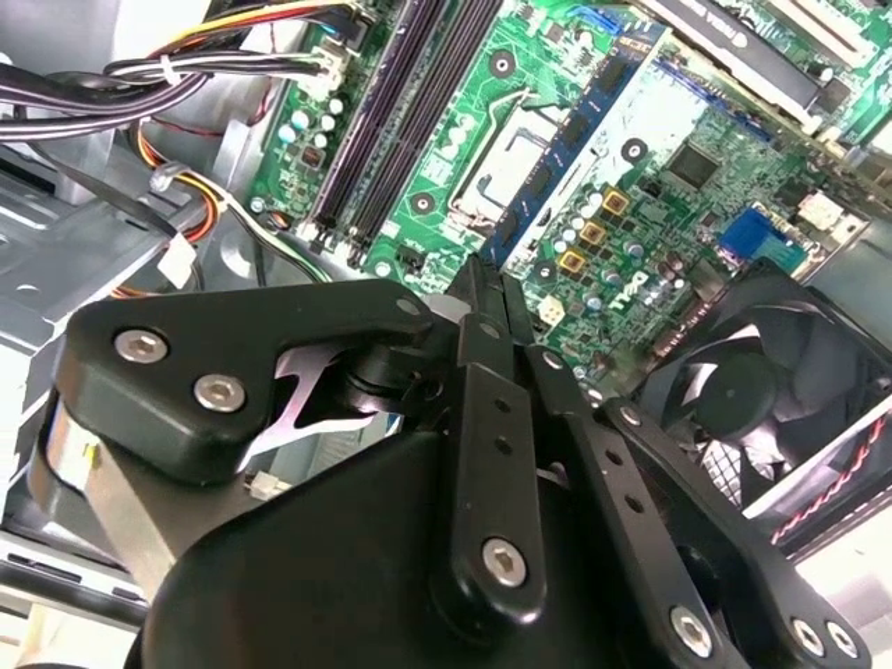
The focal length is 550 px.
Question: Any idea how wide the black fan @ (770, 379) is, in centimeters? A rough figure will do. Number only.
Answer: 8

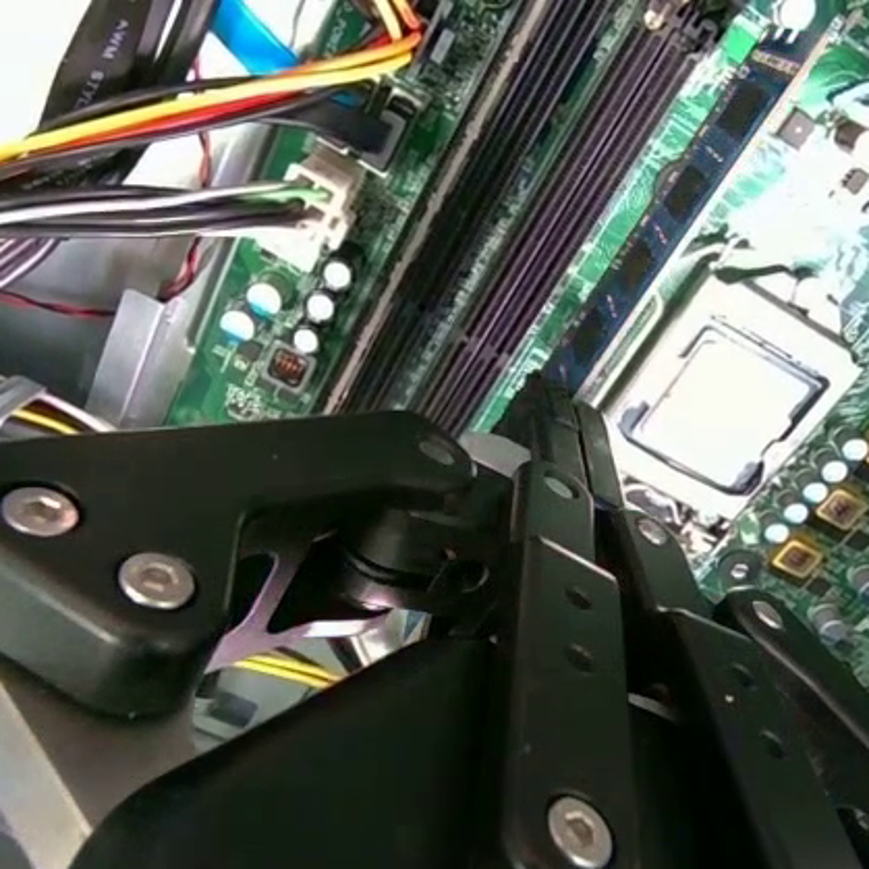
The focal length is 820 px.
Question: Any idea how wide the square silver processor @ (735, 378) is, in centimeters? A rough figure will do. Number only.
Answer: 5

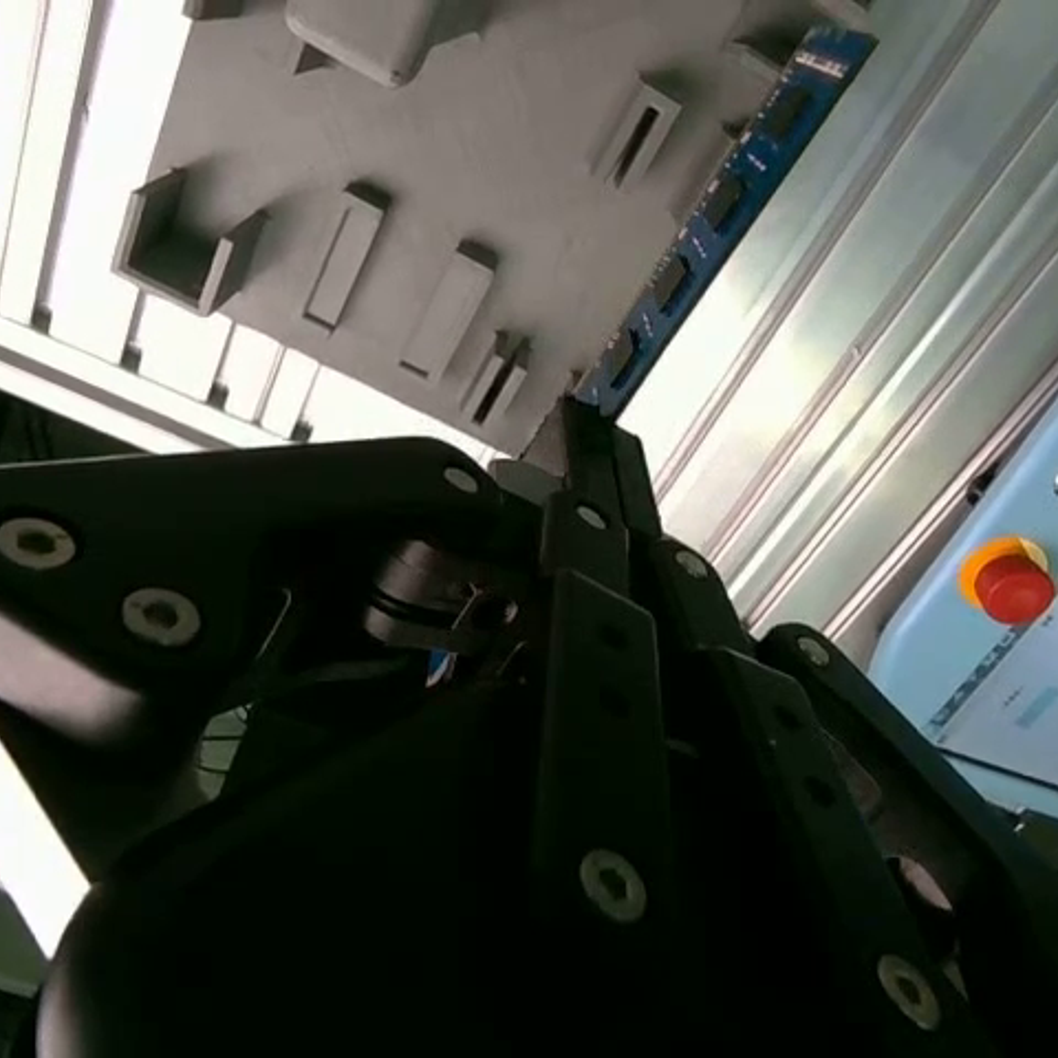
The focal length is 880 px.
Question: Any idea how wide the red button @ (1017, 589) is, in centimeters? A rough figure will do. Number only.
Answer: 3

